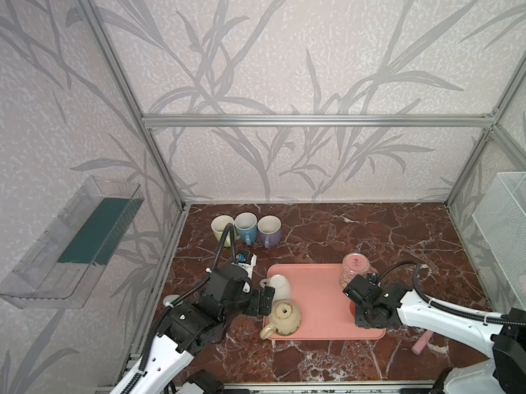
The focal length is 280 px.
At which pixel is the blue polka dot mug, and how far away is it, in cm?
(245, 222), 107.7 cm
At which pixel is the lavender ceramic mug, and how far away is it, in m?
(270, 227), 1.085 m
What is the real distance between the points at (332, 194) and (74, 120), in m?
0.896
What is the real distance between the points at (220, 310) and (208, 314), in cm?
2.6
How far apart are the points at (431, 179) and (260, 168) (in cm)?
72.7
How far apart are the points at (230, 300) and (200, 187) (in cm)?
80.9
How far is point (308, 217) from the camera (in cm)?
119.0
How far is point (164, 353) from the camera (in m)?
0.459
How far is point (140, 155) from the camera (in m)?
1.001
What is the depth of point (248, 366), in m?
0.820
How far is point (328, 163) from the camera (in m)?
1.133
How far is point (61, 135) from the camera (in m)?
0.674
